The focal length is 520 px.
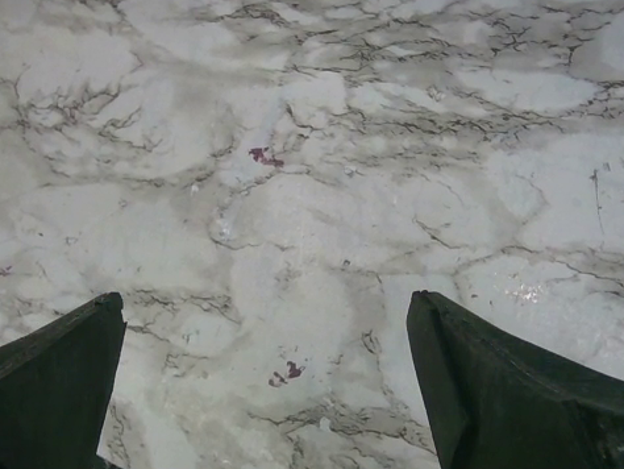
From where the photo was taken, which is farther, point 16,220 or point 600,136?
point 16,220

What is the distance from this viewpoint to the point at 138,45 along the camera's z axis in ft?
1.22

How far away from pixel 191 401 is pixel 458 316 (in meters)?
0.22

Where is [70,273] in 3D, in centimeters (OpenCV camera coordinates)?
(-16.3, 2.6, 33.9)

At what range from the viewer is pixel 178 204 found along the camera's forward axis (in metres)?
0.33

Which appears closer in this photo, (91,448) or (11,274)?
(91,448)

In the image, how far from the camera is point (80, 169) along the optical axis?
1.173ft

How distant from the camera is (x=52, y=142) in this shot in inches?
14.52

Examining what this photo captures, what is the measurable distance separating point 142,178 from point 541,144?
0.25m

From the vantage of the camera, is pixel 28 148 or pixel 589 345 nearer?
pixel 589 345

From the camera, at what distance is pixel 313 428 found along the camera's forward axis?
0.28m

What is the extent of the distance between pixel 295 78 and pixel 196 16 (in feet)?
0.31

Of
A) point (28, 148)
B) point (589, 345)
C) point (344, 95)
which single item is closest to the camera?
point (589, 345)

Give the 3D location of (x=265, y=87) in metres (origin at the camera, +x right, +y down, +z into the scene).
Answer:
(-0.031, -0.097, 0.341)

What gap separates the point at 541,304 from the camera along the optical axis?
274 mm

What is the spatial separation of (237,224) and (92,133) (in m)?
0.14

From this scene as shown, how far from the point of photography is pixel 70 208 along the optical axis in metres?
0.35

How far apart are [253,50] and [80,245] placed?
6.96 inches

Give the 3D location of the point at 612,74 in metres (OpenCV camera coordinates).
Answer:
(0.168, -0.090, 0.295)

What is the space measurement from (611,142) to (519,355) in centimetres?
23.8

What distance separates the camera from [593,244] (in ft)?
0.90

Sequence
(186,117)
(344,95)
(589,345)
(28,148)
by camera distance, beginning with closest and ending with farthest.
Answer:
1. (589,345)
2. (344,95)
3. (186,117)
4. (28,148)

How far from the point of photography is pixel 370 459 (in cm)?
27.2
